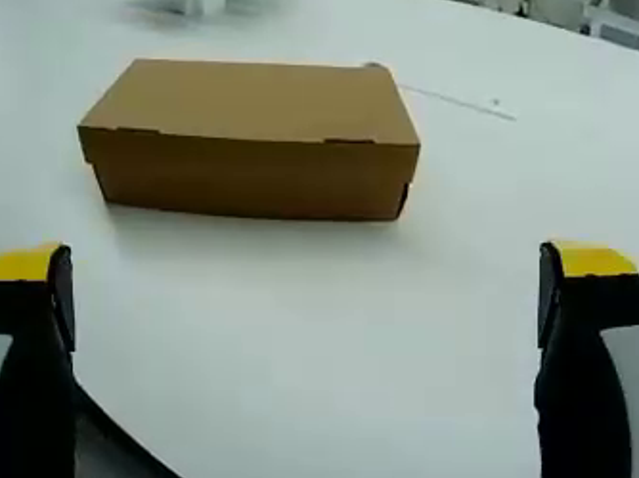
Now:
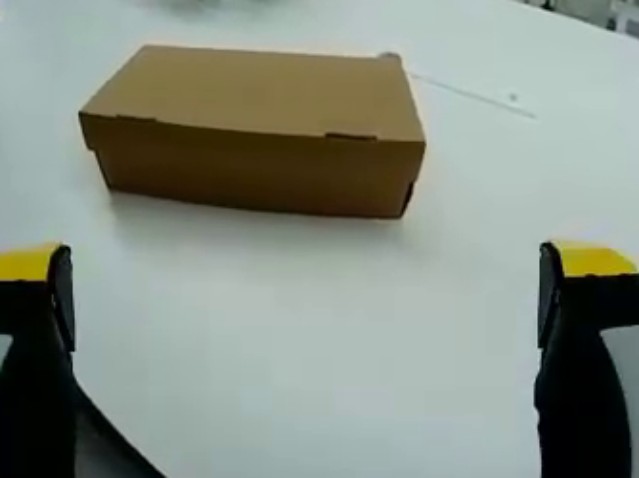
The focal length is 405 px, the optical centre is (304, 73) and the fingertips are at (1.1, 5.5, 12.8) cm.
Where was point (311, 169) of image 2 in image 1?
[308, 175]
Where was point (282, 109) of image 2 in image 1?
[280, 118]
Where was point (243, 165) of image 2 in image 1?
[243, 173]
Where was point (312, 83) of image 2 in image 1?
[306, 92]
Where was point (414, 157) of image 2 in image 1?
[409, 160]
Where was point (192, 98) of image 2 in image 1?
[191, 109]
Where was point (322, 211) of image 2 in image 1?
[319, 216]
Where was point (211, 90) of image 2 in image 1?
[209, 101]
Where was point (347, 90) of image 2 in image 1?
[339, 98]
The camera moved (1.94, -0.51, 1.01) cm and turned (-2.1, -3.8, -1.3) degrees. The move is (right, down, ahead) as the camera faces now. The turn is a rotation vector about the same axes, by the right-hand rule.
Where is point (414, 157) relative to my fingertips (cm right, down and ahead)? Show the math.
In image 1: (409, 160)
Lens distortion: small
Corrected for the turn = (409, 160) rotated by (2.1, 3.8, 1.3) degrees = (435, 149)
Disparity in x = 435 − 414 = 21 px
Pixels from centre = 435 − 304 = 131 px
Depth = (focal length × move right − pixels from centre × move ahead) / disparity = (405 × 1.94 − 131 × 1.01) / 21 = (785.7 − 132.31) / 21 = 653.39 / 21 = 31.1 cm
Right of the camera ≈ 8.8 cm
Down from the camera ≈ 6.8 cm
Offset = (right, down, depth) − fingertips = (8.8, 6.8, 31.1) − (1.1, 5.5, 12.8) = (7.7, 1.3, 18.3) cm
Between the fingers? no
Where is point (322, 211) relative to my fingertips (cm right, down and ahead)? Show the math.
In image 1: (319, 216)
Lens distortion: small
Corrected for the turn = (319, 216) rotated by (2.1, 3.8, 1.3) degrees = (343, 201)
Disparity in x = 343 − 322 = 21 px
Pixels from centre = 343 − 304 = 39 px
Depth = (focal length × move right − pixels from centre × move ahead) / disparity = (405 × 1.94 − 39 × 1.01) / 21 = (785.7 − 39.39) / 21 = 746.31 / 21 = 35.5 cm
Right of the camera ≈ 1.7 cm
Down from the camera ≈ 12.7 cm
Offset = (right, down, depth) − fingertips = (1.7, 12.7, 35.5) − (1.1, 5.5, 12.8) = (0.6, 7.2, 22.7) cm
Between the fingers? no
